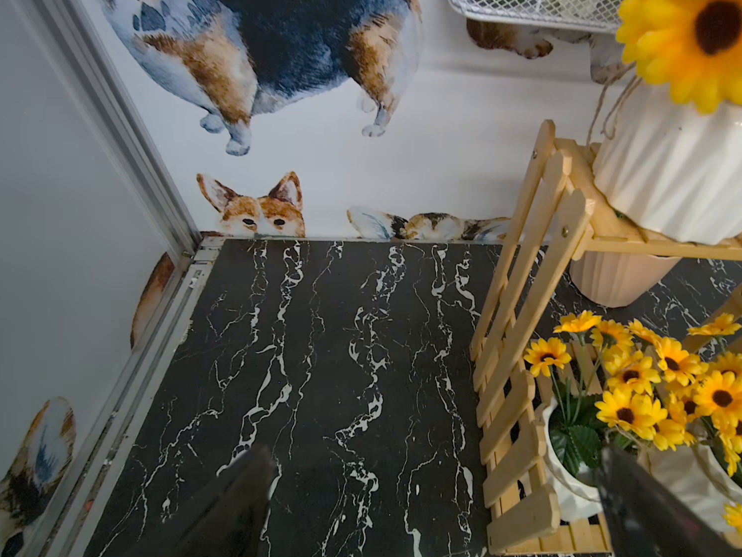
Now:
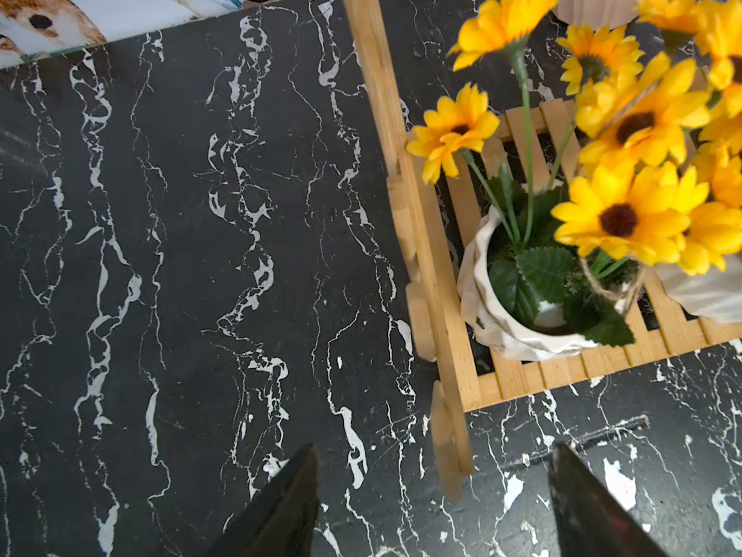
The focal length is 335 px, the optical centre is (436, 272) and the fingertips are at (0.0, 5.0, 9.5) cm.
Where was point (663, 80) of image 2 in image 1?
[640, 361]
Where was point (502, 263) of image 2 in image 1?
[557, 433]
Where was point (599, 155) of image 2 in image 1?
[616, 383]
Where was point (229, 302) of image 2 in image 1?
[347, 420]
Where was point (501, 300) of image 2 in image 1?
[556, 455]
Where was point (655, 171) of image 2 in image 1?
[640, 396]
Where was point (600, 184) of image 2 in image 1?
[616, 396]
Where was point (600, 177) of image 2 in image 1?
[616, 393]
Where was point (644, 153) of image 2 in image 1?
[635, 388]
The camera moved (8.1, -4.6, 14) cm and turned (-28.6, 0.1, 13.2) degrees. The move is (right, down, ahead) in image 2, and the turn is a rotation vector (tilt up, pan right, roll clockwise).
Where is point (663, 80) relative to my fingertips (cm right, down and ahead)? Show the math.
In image 1: (640, 361)
Lens distortion: small, but non-square pixels can throw off triangulation
Depth by eye: about 9.7 cm
Right of the camera: about 6.6 cm
Down from the camera: about -5.2 cm
From the fingertips = (right, down, depth) - fingertips = (6.6, -5.2, 9.7) - (0.0, 5.0, 9.5) = (6.6, -10.2, 0.2) cm
Is that point where the fingertips would close? no
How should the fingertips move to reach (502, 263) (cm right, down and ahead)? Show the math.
In image 1: (557, 433)
Lens distortion: small
With the camera's turn undone = (557, 433) rotated by (28.6, -0.1, -13.2) degrees = (559, 228)
Parallax in x = 559 - 502 = 57 px
Pixels from centre = 559 - 436 = 123 px
Depth = (focal length * move right - pixels from centre * move ahead) / parallax = (335 * 8.1 - 123 * 14) / 57 = (2713.5 - 1722) / 57 = 991.5 / 57 = 17.4 cm
Right of the camera = (x - centre x) * depth / focal length = (502 - 436) * 17.4 / 335 = 3.4 cm
Down from the camera = (y - centre y) * depth / focal length = (263 - 272) * 17.4 / 335 = -0.5 cm
From the fingertips = (right, down, depth) - fingertips = (3.4, -0.5, 17.4) - (0.0, 5.0, 9.5) = (3.4, -5.5, 7.9) cm
Is that point where the fingertips would close? no
